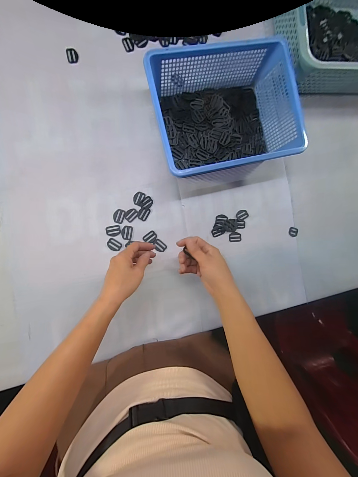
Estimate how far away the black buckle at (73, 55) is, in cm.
43.8
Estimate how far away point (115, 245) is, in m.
0.440
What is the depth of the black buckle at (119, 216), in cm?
44.7
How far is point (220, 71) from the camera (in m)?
0.379
